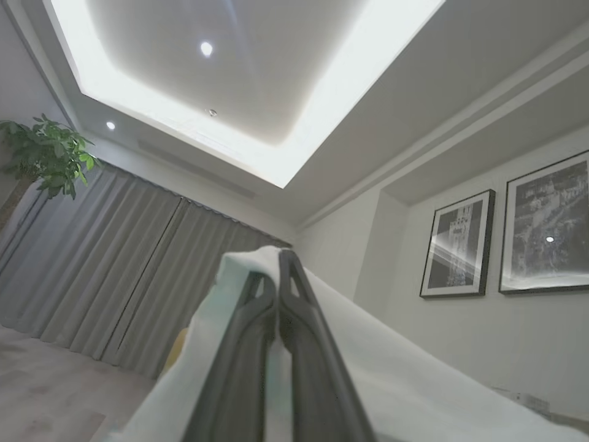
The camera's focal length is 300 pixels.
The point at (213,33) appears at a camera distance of 1.98 meters.
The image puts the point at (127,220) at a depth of 3.35 meters.
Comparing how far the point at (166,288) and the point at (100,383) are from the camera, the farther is the point at (166,288).
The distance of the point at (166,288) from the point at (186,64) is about 2.32 meters.
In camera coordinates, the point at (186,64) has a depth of 2.27 meters.
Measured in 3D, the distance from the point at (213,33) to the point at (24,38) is 1.52 meters.
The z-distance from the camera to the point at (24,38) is 2.10 meters.
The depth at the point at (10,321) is 2.65 meters.
